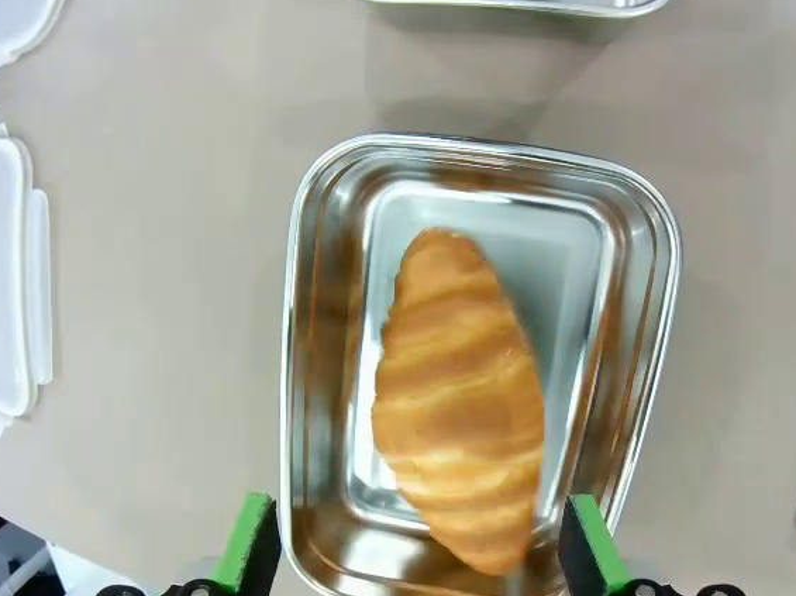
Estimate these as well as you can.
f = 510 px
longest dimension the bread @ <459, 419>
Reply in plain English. Looks like 4.7in.
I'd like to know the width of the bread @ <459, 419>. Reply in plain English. Probably around 2.5in.
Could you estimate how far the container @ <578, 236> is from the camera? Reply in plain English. Approximately 7.7in.
